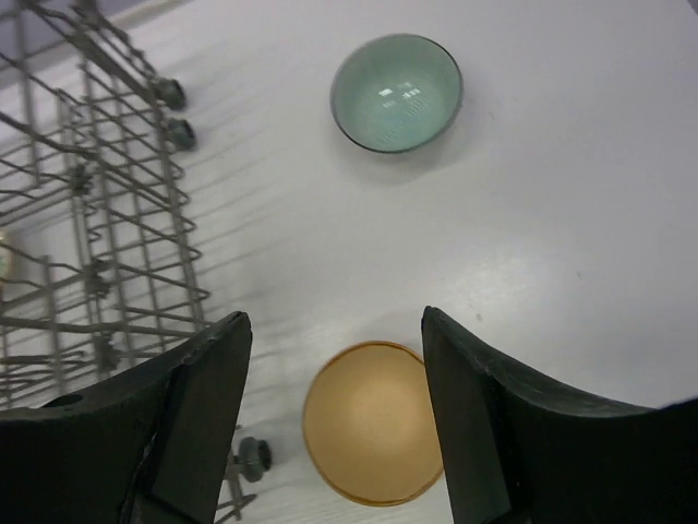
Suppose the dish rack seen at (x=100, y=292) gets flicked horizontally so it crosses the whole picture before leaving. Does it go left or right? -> Right.
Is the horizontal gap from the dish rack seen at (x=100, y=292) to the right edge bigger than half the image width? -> Yes.
